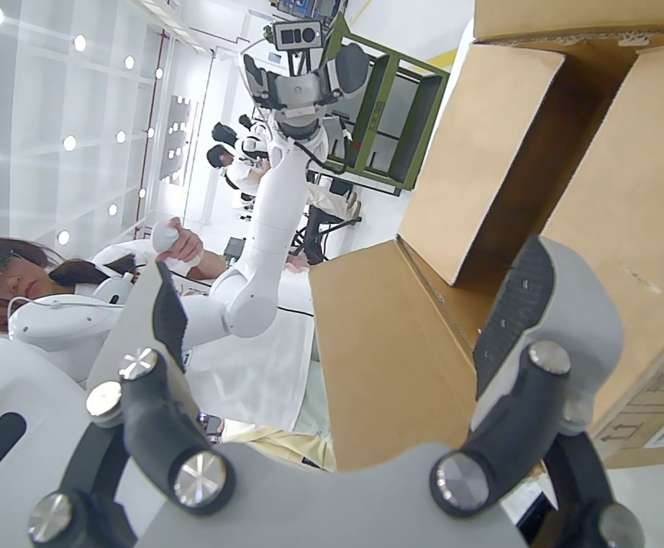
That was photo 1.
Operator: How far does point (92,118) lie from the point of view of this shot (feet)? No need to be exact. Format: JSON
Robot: {"estimate_ft": 17}
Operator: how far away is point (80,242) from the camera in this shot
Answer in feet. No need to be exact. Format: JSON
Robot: {"estimate_ft": 18}
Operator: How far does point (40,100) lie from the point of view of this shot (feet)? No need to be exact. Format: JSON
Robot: {"estimate_ft": 14}
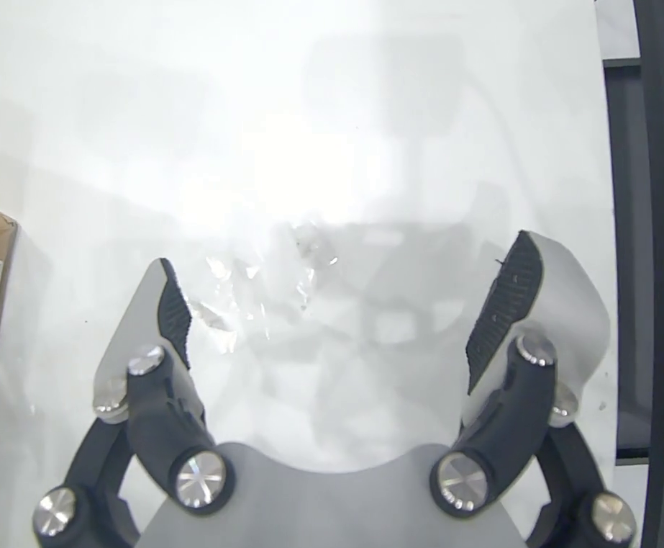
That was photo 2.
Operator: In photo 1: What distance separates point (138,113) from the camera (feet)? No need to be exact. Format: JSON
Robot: {"estimate_ft": 20}
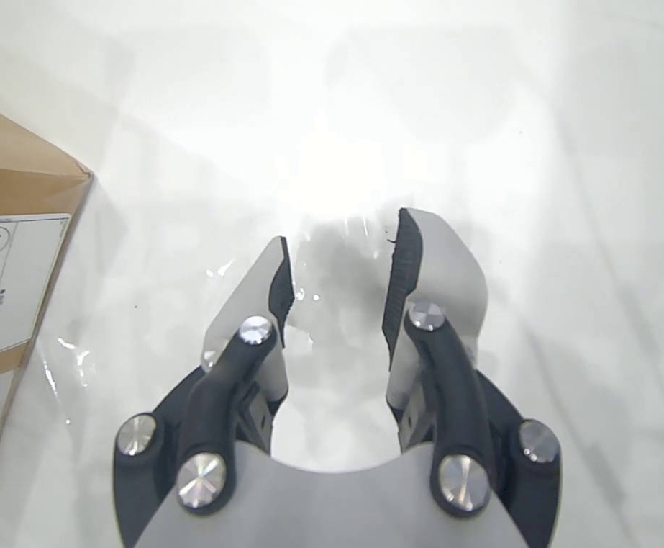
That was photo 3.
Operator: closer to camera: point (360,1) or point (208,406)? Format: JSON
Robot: {"estimate": "point (208,406)"}
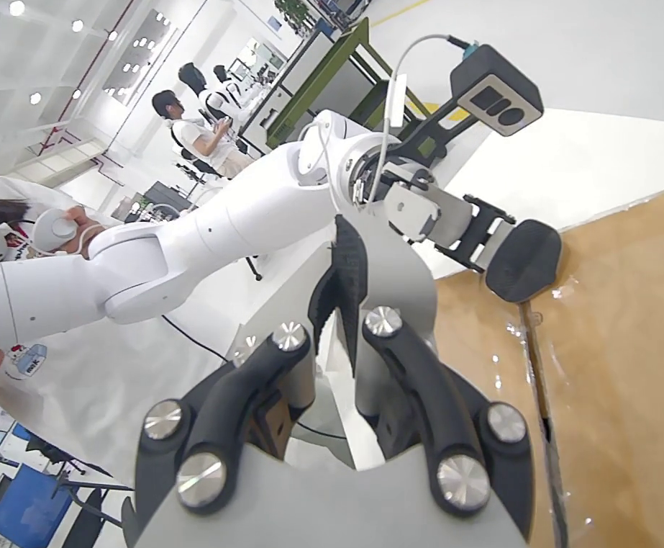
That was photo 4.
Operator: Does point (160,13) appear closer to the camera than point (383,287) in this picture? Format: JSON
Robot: {"estimate": false}
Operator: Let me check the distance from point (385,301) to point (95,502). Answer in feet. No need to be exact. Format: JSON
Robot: {"estimate_ft": 9}
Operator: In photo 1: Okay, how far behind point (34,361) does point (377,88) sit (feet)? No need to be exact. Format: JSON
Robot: {"estimate_ft": 5}
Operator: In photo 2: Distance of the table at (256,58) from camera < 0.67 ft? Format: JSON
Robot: {"estimate": true}
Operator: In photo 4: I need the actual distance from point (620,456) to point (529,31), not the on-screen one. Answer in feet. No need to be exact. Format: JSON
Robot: {"estimate_ft": 8}
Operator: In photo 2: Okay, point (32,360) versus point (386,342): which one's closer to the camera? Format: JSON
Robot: {"estimate": "point (386,342)"}
